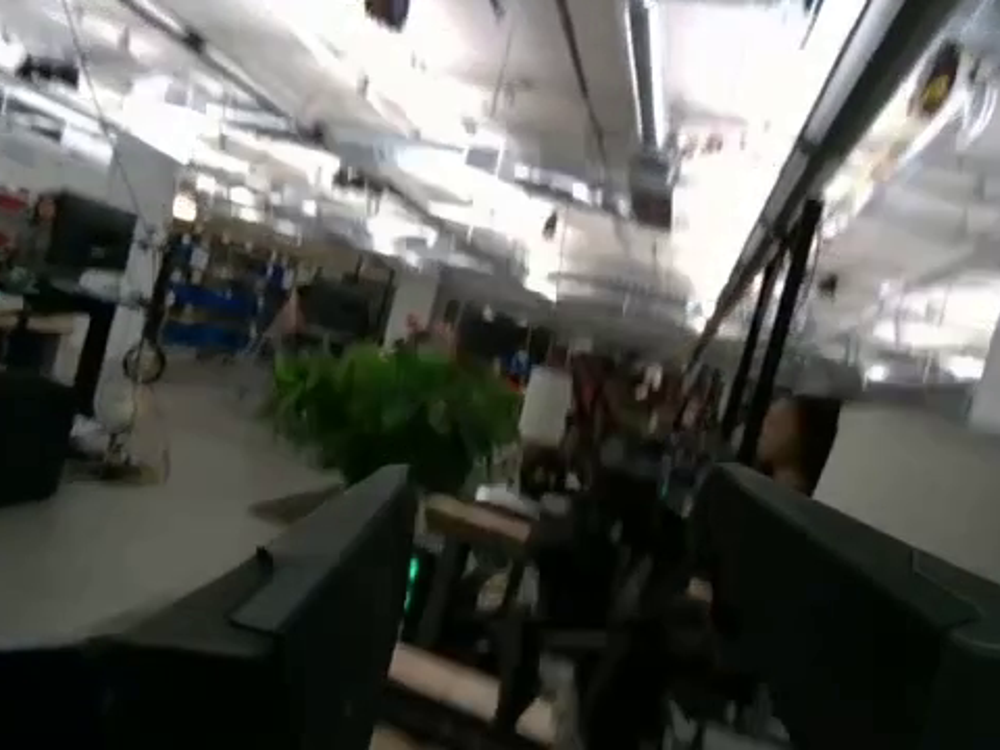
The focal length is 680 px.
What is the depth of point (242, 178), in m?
5.401
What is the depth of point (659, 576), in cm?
46.3
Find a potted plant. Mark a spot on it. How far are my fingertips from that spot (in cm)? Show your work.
Where the fingertips would meet: at (573, 498), depth ≈ 11.0 cm
Potted plant: at (411, 407), depth ≈ 59.4 cm
Ahead = object depth - fingertip depth = 59.4 - 11.0 = 48.4 cm
Right of the fingertips ≈ -9.7 cm
Down from the fingertips ≈ 0.4 cm
Total distance = √(ahead² + right² + down²) = √(48.4² + (-9.7)² + 0.4²) = 49.4 cm
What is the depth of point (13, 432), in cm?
321.5
